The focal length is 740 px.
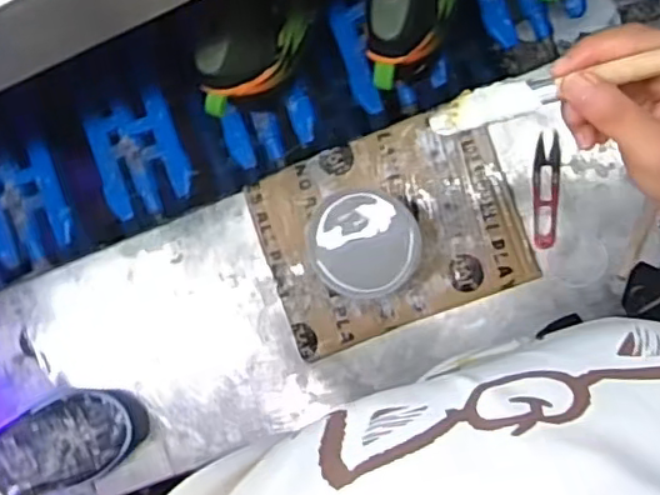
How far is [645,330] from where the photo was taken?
1.146 feet

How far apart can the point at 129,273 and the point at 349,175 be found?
24.1cm

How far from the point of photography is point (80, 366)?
0.767 m

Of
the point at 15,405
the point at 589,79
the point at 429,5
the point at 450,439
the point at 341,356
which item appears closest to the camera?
the point at 450,439

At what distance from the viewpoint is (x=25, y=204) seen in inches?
31.79

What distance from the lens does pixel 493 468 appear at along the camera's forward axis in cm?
28.9

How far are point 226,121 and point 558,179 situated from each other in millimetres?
333

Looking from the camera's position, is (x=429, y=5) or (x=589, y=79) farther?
(x=429, y=5)

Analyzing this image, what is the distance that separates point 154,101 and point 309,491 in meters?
0.573

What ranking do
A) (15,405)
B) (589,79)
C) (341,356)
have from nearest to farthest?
(589,79), (341,356), (15,405)

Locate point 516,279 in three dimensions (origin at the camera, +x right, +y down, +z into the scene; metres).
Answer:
(0.169, 0.029, 0.665)

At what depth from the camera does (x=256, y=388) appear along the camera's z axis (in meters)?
0.717

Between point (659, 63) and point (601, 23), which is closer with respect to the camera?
point (659, 63)

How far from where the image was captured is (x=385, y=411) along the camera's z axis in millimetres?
342

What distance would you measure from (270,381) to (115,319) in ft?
0.561

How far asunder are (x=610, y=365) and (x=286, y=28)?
0.472 metres

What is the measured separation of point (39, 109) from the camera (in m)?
0.808

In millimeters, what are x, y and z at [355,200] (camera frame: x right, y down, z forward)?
(22, -40, 638)

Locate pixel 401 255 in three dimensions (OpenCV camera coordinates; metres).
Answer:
(0.061, 0.007, 0.629)

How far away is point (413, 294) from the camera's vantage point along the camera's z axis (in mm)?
680

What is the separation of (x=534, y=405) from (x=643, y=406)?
4.4 centimetres

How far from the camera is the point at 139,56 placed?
2.548 ft
